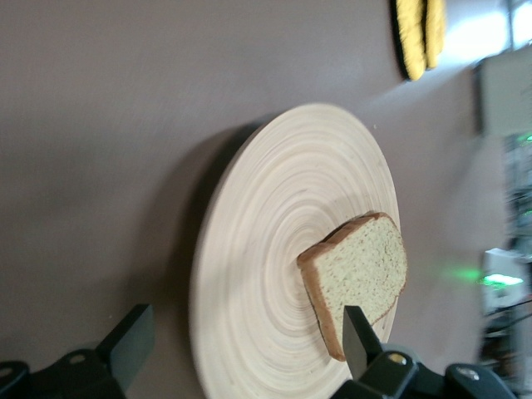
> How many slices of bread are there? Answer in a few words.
One slice
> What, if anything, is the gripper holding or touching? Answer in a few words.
A slice of bread, it seems
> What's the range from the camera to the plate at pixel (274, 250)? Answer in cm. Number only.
28.0
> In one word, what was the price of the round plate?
Unknown
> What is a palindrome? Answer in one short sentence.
A palindrome is a word or phrase that reads the same forwards and backwards.
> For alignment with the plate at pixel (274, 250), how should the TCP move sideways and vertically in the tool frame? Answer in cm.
right: 1.5, then up: 1.1
